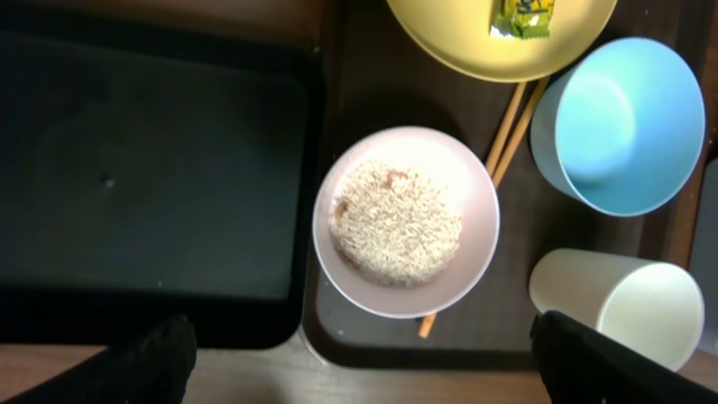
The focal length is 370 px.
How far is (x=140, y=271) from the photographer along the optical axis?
0.803 feet

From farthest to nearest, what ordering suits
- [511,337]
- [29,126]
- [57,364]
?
1. [511,337]
2. [57,364]
3. [29,126]

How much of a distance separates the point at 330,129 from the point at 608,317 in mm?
221

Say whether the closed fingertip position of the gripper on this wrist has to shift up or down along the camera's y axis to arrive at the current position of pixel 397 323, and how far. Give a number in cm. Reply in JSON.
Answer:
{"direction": "down", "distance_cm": 6.0}

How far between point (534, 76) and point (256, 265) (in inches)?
9.33

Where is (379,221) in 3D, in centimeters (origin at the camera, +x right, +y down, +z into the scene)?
(1.3, 1.3, 25.9)

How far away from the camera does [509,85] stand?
277 millimetres

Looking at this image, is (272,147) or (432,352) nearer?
(272,147)

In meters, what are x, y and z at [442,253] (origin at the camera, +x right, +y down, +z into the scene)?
(0.057, 0.036, 0.259)

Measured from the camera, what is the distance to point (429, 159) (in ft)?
0.847

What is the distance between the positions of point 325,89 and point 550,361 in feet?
0.650

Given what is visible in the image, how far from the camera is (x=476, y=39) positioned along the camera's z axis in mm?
262

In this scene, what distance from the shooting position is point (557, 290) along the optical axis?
263mm

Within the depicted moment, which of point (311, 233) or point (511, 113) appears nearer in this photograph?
point (311, 233)

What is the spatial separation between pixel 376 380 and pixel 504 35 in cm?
27.8

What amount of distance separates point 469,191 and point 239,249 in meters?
0.168

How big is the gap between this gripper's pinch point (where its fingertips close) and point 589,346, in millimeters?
52

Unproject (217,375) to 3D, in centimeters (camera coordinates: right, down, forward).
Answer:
(-10.6, 12.6, 26.4)

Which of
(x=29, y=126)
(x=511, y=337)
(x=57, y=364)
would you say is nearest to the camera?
(x=29, y=126)

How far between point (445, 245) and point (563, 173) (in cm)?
9.2

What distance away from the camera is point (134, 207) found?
239 millimetres

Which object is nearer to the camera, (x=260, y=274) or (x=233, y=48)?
(x=233, y=48)

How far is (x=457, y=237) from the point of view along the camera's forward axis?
0.868ft

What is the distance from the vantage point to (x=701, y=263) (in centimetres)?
31.4

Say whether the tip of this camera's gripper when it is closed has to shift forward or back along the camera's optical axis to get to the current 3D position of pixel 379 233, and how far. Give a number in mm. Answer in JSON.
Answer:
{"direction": "forward", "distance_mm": 164}

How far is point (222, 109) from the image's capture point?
0.242 metres

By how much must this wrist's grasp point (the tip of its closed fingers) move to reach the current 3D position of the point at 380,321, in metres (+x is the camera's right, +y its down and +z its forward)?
(0.016, 0.057, 0.184)
